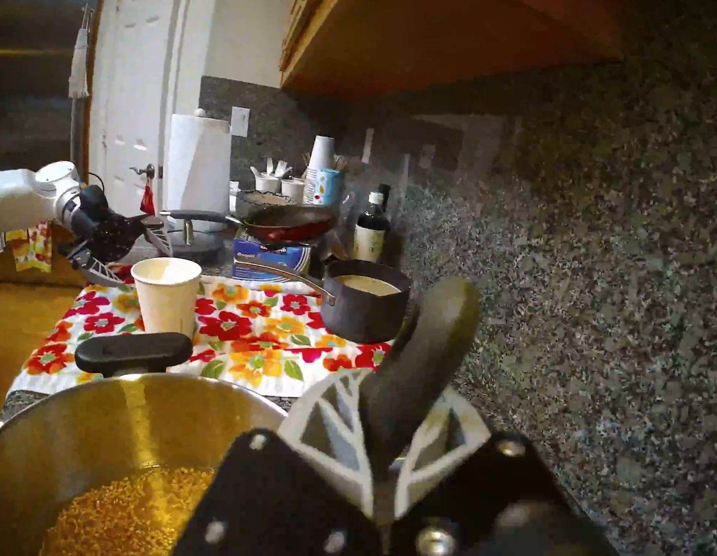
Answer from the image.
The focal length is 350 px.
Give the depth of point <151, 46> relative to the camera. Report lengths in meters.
1.396
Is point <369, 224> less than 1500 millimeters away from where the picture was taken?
yes
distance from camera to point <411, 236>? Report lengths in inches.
31.1
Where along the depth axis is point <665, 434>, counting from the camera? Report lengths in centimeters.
24.7
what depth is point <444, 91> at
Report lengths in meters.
0.686
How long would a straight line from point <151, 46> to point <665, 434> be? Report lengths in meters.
2.036
